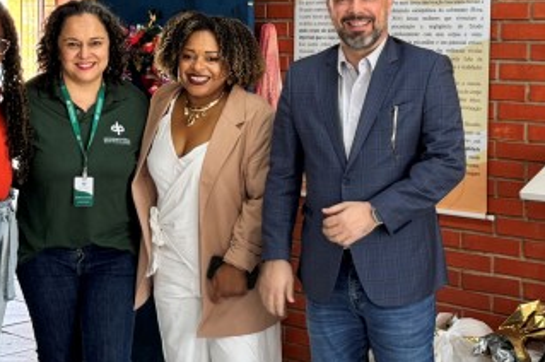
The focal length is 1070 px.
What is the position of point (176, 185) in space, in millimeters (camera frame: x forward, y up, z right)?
(3159, -12, -280)

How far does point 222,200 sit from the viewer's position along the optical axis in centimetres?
316

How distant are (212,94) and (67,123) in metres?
0.44

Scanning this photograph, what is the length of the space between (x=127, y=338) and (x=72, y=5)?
101 centimetres

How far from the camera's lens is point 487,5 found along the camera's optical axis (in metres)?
3.73

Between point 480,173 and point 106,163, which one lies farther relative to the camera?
point 480,173

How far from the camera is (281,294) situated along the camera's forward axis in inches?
117

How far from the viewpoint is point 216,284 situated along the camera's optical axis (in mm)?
3132

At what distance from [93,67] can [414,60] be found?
96 cm

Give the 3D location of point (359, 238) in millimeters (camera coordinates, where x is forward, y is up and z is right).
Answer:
(2717, -144, 220)

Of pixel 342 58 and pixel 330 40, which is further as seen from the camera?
pixel 330 40

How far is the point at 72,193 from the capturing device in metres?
3.11

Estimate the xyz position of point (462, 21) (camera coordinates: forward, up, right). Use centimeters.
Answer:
(380, 57, 68)

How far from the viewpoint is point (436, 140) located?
2752mm

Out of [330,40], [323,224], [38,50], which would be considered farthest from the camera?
[330,40]

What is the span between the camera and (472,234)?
389cm

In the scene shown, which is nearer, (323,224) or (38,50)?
(323,224)

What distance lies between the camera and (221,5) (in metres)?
4.36

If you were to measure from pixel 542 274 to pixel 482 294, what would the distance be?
264mm

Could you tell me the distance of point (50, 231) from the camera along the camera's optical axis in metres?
3.10

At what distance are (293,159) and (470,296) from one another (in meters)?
1.24

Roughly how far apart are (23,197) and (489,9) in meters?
1.72

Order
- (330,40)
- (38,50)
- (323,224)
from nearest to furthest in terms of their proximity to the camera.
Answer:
(323,224) < (38,50) < (330,40)
